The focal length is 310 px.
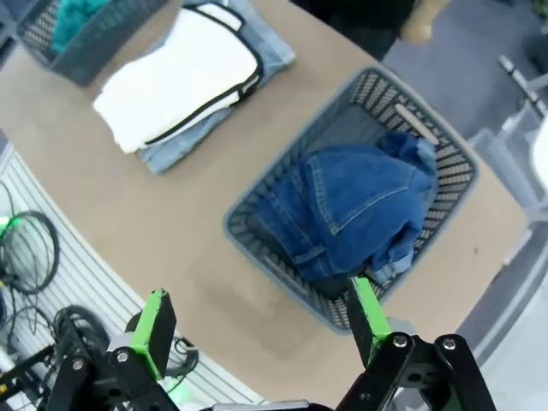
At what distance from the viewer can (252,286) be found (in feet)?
1.651

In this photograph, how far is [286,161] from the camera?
1.376 feet

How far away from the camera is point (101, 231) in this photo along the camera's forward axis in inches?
20.18

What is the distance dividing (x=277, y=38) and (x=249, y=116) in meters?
0.148

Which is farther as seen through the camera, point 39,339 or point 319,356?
point 39,339

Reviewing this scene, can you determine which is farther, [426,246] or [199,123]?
[199,123]

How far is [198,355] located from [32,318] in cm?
51.9

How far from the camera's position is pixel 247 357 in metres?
0.504

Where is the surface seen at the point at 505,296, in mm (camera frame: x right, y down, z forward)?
(1273, 459, 1335)

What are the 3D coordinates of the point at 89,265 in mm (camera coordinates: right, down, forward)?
(-448, 128, 659)

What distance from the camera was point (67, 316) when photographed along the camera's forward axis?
0.614 m

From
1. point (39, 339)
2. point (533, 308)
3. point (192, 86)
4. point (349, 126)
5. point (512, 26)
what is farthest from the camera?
point (512, 26)

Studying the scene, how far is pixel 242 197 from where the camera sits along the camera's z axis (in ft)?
1.234

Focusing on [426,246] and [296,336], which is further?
[296,336]

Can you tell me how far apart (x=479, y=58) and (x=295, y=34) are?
1.517 m

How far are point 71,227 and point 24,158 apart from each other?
215 mm

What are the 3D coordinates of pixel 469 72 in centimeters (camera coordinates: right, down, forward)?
(107.1, -77.2, 134.6)

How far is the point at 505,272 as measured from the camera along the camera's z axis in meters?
1.342

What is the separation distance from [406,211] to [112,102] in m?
0.469

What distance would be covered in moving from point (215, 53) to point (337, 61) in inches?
8.36

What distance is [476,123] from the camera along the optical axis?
135.2cm

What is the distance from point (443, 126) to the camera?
370mm

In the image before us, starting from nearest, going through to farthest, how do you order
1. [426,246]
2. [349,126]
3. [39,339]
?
1. [426,246]
2. [349,126]
3. [39,339]
